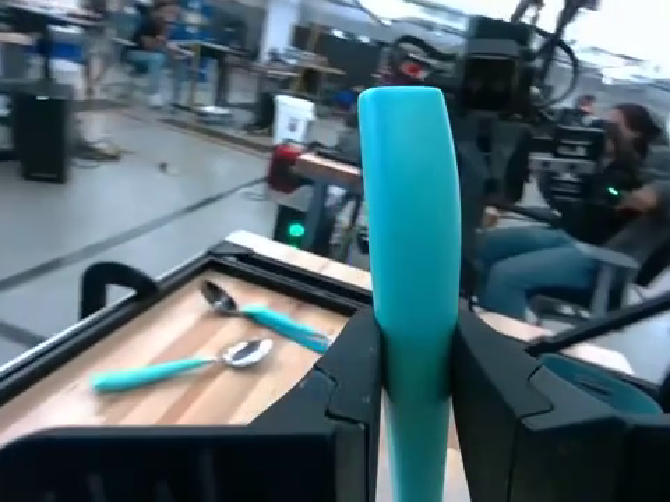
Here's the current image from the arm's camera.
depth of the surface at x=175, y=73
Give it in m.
5.292 meters.

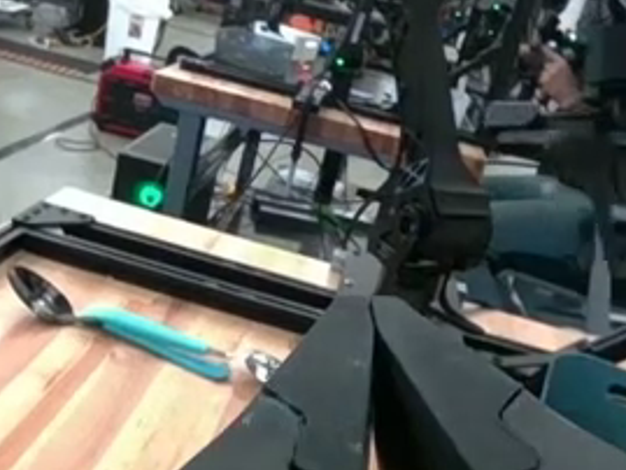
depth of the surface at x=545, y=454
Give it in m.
0.063 meters.

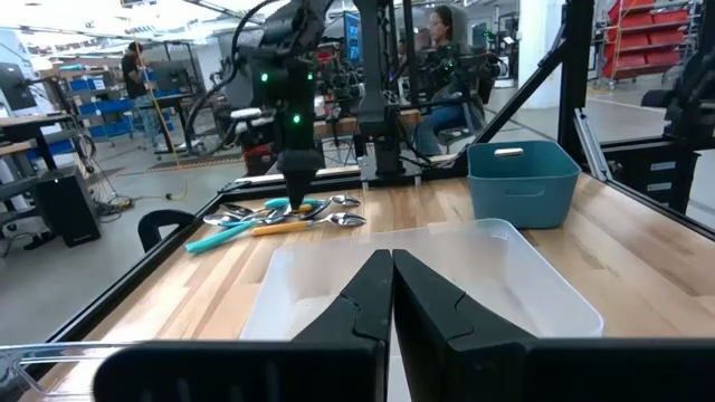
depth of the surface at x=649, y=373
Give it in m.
0.036 meters.

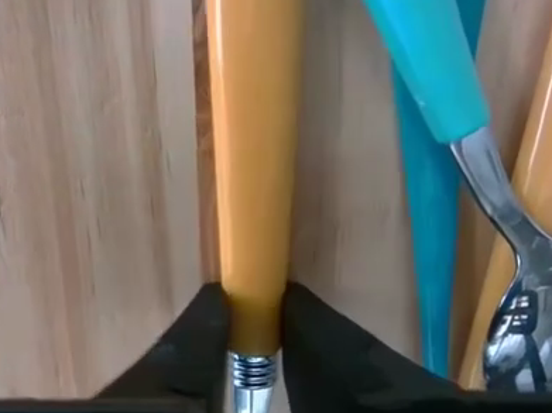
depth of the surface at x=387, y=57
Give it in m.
0.099 meters.

